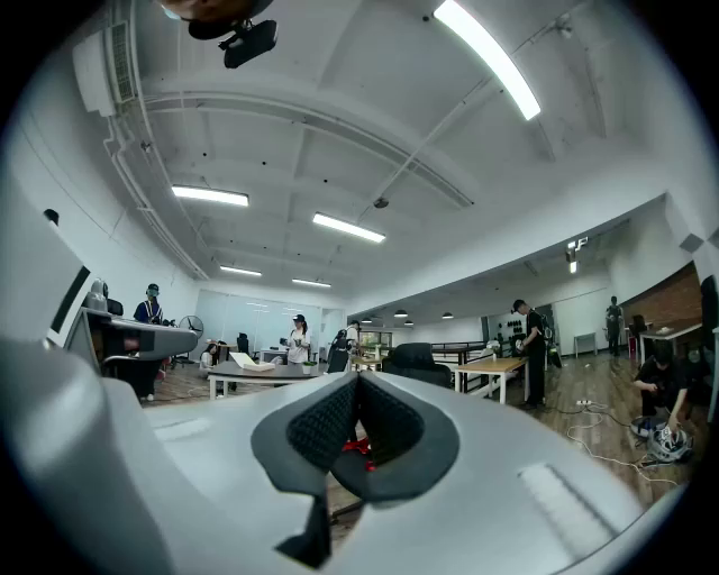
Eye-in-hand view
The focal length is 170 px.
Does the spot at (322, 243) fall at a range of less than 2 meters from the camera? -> No
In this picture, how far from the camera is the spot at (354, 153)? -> 208.1 centimeters
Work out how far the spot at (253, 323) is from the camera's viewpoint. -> 498.6 centimeters
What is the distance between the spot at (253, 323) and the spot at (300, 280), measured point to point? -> 221.7 centimeters
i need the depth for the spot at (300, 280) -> 494.9 centimeters
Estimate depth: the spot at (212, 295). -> 462.5 centimeters
